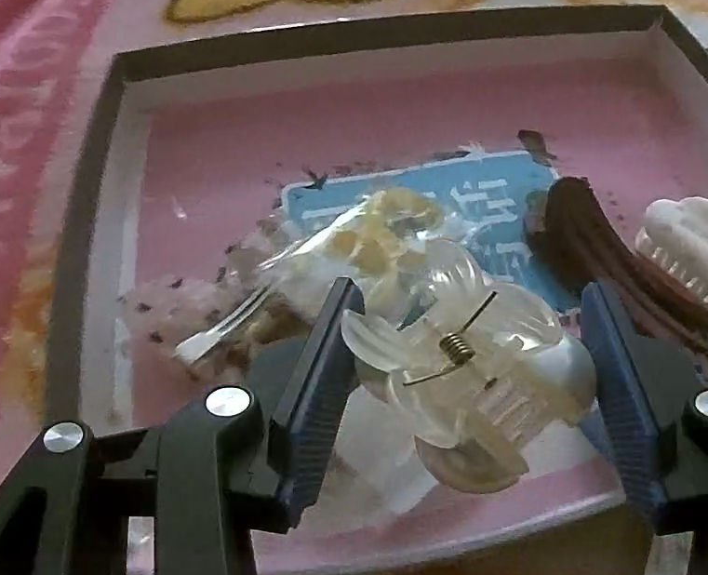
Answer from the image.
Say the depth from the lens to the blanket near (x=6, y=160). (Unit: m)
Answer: approx. 0.268 metres
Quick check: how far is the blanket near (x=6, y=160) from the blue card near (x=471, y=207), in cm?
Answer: approx. 24.6 centimetres
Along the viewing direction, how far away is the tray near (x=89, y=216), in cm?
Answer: approx. 21.7 centimetres
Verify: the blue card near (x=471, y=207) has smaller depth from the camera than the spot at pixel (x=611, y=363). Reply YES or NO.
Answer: NO
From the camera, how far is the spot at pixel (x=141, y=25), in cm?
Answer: approx. 31.5 centimetres
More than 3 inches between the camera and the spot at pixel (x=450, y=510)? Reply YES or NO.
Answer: YES
